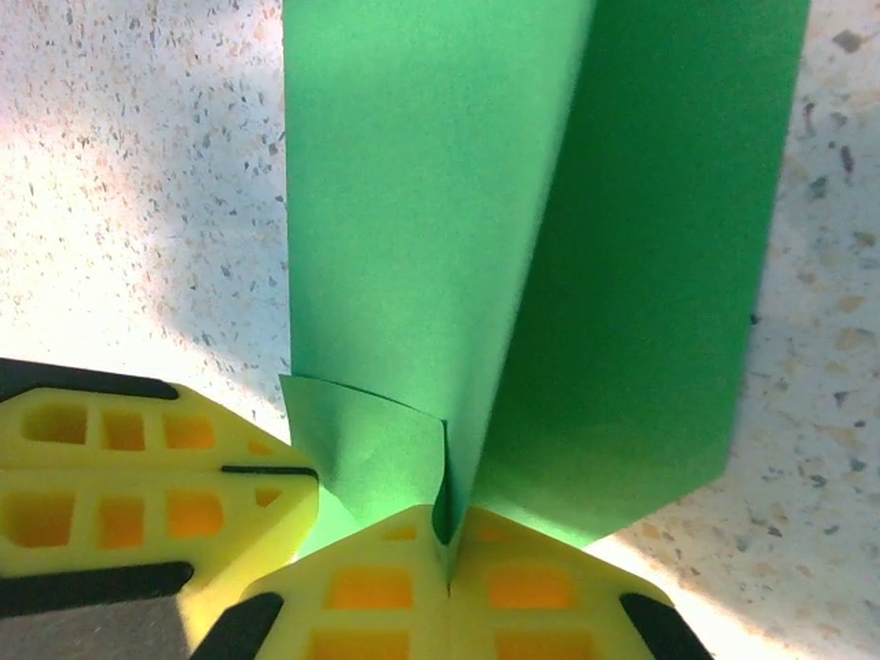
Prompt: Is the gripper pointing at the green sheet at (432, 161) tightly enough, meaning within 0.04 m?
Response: No.

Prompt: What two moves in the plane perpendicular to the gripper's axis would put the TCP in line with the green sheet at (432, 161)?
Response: Left by 0.3 cm, up by 5.7 cm.

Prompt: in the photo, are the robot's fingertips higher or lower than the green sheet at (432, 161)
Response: Lower.

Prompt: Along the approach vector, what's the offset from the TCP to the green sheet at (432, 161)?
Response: 3.8 cm.

